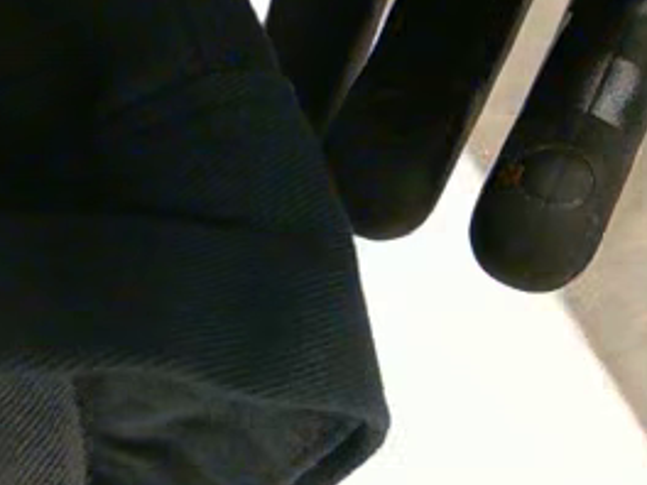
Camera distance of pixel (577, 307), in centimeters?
68.6 cm
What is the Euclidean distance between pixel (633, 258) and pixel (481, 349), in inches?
6.3 in
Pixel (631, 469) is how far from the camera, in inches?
23.9 in
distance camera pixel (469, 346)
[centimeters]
55.7 cm
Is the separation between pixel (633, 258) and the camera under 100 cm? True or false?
true
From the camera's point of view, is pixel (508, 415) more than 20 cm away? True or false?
true
